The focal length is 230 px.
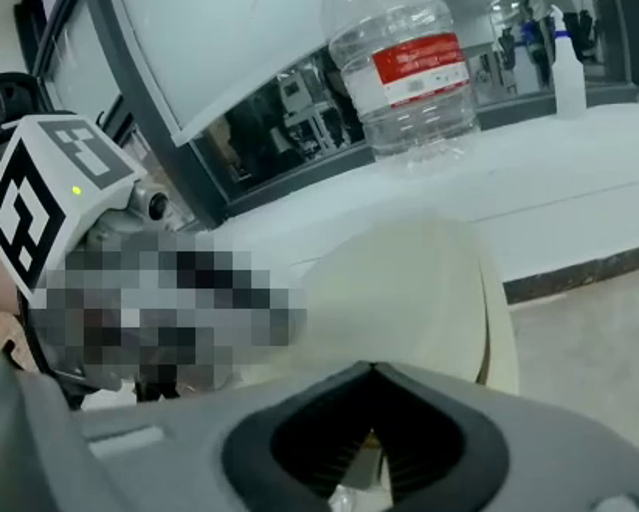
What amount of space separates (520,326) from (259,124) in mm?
1054

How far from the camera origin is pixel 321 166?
72.4 centimetres

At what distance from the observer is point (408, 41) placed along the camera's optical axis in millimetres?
266

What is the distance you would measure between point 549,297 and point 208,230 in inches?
49.36

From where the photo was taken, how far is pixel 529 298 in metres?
0.445

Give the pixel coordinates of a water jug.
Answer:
(397,110)

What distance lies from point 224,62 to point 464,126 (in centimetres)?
78.1

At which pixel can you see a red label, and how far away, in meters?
[419, 58], 0.277 meters

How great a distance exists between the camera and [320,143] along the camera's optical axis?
0.794 m

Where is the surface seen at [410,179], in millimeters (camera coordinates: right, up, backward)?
(182, 159, -441)

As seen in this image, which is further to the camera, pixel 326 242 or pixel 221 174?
pixel 221 174

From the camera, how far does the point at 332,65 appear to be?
0.605 meters

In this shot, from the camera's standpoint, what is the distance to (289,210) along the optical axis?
0.683 meters

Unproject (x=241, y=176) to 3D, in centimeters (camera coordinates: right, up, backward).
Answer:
(-34.7, 33.9, -99.5)

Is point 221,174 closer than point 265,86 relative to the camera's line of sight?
No

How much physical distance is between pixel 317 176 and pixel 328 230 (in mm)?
320

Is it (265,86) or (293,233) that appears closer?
(293,233)

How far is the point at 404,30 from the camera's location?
25.8 centimetres

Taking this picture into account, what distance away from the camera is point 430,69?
0.283 meters
